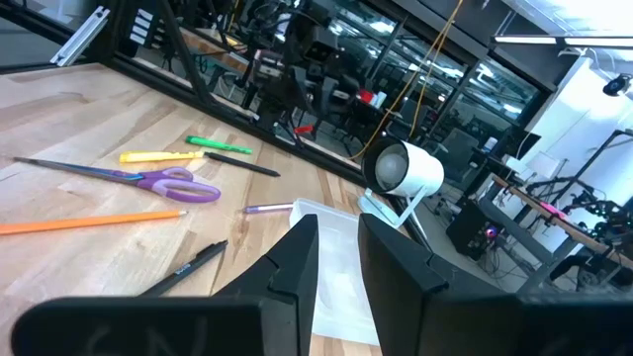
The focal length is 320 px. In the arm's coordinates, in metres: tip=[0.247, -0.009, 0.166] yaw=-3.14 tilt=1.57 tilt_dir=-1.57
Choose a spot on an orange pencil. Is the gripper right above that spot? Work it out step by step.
Orange pencil: pixel (100, 221)
Going straight down, the gripper lands: below the picture
Offset right in the picture ≈ -0.156 m
Offset up in the picture ≈ 0.171 m
Picture right, in the arm's axes = (cos(yaw), sin(yaw)) = (cos(-3.14), sin(-3.14)) = (-1.000, -0.002)
Picture up, in the arm's axes = (-sin(yaw), cos(yaw)) = (0.002, -1.000)
Move = offset right × picture right + offset up × picture up = -0.156 × (-1.000, -0.002) + 0.171 × (0.002, -1.000) = (0.156, -0.171) m
Goal = tip + move = (0.247, -0.009) + (0.156, -0.171) = (0.403, -0.180) m
Length of the move = √(0.156² + (-0.171)²) = 0.231 m
Lined up (within 0.02 m)? 0.231 ≥ 0.02, so no
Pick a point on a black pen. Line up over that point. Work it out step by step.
Black pen: pixel (214, 248)
Going straight down, the gripper lands: below the picture
Offset right in the picture ≈ -0.049 m
Offset up in the picture ≈ 0.195 m
Picture right, in the arm's axes = (cos(yaw), sin(yaw)) = (cos(-3.14), sin(-3.14)) = (-1.000, -0.002)
Picture up, in the arm's axes = (-sin(yaw), cos(yaw)) = (0.002, -1.000)
Move = offset right × picture right + offset up × picture up = -0.049 × (-1.000, -0.002) + 0.195 × (0.002, -1.000) = (0.049, -0.195) m
Goal = tip + move = (0.247, -0.009) + (0.049, -0.195) = (0.296, -0.204) m
Length of the move = √(0.049² + (-0.195)²) = 0.201 m
Lined up before the move (within 0.02 m)? 0.201 ≥ 0.02, so no
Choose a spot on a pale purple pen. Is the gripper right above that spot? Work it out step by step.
Pale purple pen: pixel (251, 209)
Going straight down, the gripper lands: below the picture
Offset right in the picture ≈ -0.029 m
Offset up in the picture ≈ 0.313 m
Picture right, in the arm's axes = (cos(yaw), sin(yaw)) = (cos(-3.14), sin(-3.14)) = (-1.000, -0.002)
Picture up, in the arm's axes = (-sin(yaw), cos(yaw)) = (0.002, -1.000)
Move = offset right × picture right + offset up × picture up = -0.029 × (-1.000, -0.002) + 0.313 × (0.002, -1.000) = (0.030, -0.313) m
Goal = tip + move = (0.247, -0.009) + (0.030, -0.313) = (0.277, -0.322) m
Length of the move = √(0.030² + (-0.313)²) = 0.314 m
Lined up (within 0.02 m)? 0.314 ≥ 0.02, so no
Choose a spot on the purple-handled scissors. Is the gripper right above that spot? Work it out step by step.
Purple-handled scissors: pixel (168, 182)
Going straight down, the gripper lands: below the picture
Offset right in the picture ≈ -0.137 m
Offset up in the picture ≈ 0.274 m
Picture right, in the arm's axes = (cos(yaw), sin(yaw)) = (cos(-3.14), sin(-3.14)) = (-1.000, -0.002)
Picture up, in the arm's axes = (-sin(yaw), cos(yaw)) = (0.002, -1.000)
Move = offset right × picture right + offset up × picture up = -0.137 × (-1.000, -0.002) + 0.274 × (0.002, -1.000) = (0.138, -0.274) m
Goal = tip + move = (0.247, -0.009) + (0.138, -0.274) = (0.385, -0.283) m
Length of the move = √(0.138² + (-0.274)²) = 0.307 m
Lined up (within 0.02 m)? 0.307 ≥ 0.02, so no
